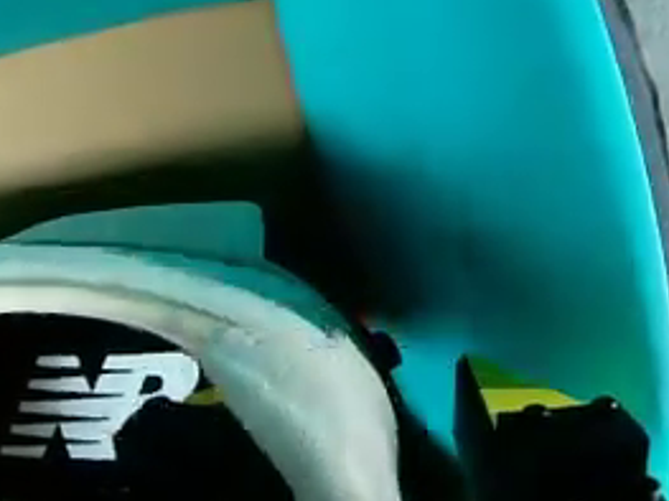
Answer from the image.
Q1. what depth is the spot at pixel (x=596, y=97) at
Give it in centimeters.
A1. Around 7.4 centimeters.

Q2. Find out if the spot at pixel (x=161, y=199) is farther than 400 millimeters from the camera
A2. Nope.

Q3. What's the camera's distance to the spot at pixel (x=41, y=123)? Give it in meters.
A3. Around 0.161 meters.

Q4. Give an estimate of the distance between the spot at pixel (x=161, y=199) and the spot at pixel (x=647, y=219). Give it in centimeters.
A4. Around 15.1 centimeters.

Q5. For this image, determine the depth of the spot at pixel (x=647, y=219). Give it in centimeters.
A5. Around 7.8 centimeters.

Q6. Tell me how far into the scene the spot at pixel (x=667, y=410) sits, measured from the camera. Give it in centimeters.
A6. Around 8.4 centimeters.

